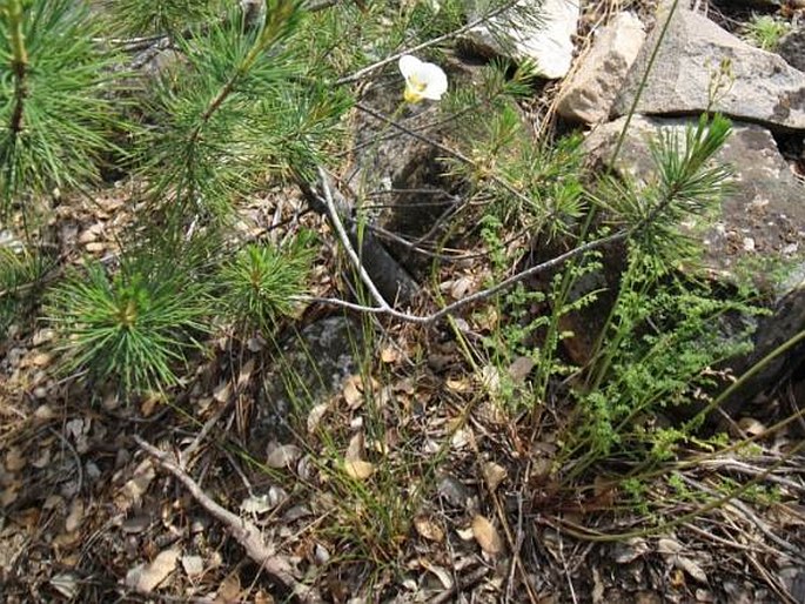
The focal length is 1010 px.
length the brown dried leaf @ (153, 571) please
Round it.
0.07 m
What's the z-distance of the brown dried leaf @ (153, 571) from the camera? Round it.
1.12 m
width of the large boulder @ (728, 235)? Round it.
0.30 m
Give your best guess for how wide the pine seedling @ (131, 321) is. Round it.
0.14 m
